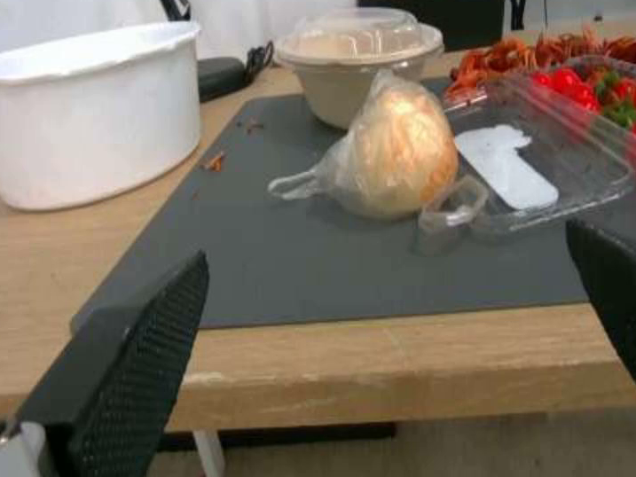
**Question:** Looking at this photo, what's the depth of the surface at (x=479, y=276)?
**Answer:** approximately 0.226 m

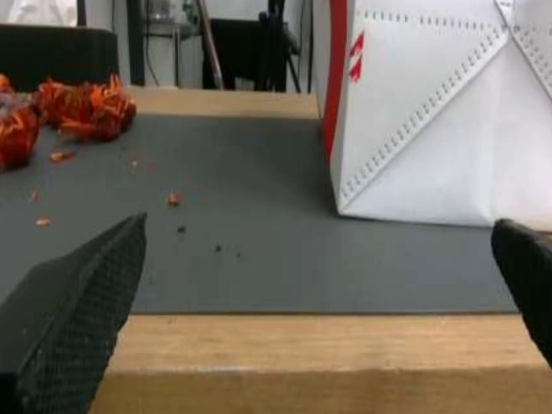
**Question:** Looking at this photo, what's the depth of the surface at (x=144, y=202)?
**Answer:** approximately 0.285 m

